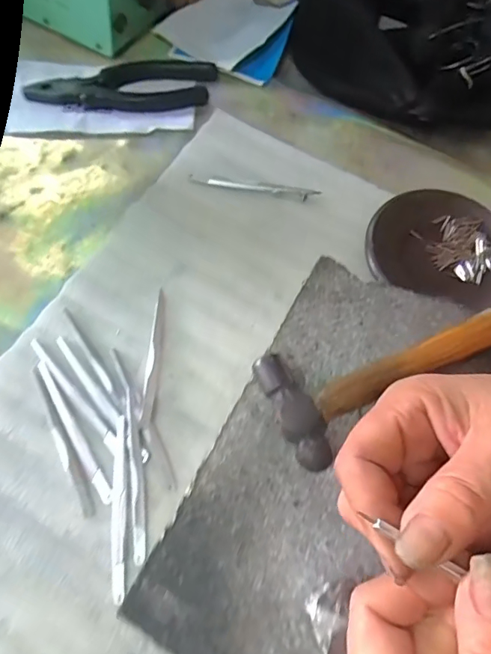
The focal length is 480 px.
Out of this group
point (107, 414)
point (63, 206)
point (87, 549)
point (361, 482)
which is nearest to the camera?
point (361, 482)

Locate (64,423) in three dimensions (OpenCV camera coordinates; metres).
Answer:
(-0.116, 0.062, 0.305)

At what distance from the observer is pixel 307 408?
24.5 cm

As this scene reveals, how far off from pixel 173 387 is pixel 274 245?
137 millimetres

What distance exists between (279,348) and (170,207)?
0.549 feet

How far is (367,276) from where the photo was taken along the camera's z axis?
36.1cm

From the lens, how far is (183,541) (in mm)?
233

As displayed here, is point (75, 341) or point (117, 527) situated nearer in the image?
point (117, 527)

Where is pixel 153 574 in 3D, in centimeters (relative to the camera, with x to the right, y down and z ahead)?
(-4.4, 11.8, 22.7)

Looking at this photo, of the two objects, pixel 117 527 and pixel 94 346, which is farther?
pixel 94 346

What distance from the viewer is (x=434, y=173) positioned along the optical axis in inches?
16.34

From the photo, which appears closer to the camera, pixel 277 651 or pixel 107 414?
pixel 277 651

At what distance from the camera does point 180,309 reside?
345 millimetres

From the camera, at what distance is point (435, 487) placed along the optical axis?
16.7 cm

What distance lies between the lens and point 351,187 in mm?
396

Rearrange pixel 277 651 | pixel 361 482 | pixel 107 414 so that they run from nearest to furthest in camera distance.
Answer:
pixel 361 482 → pixel 277 651 → pixel 107 414

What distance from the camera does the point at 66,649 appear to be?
0.848ft

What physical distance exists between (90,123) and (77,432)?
277 mm

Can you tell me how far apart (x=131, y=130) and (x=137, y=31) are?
0.11 meters

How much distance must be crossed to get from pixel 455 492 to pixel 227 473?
0.392 ft

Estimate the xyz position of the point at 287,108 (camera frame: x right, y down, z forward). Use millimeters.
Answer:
(39, -201, 437)

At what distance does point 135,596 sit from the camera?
0.22m

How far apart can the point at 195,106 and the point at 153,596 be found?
1.261 ft
